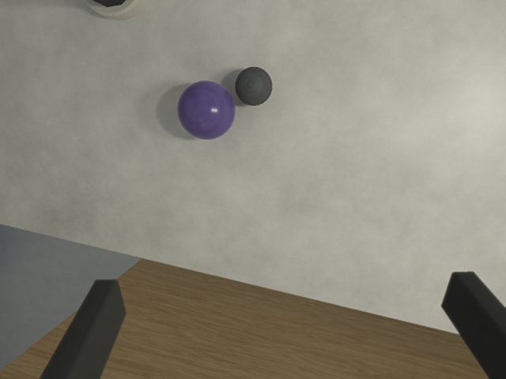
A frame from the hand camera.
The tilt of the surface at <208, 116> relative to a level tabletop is 24°.
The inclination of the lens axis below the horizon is 75°.
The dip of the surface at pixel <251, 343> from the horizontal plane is 90°.
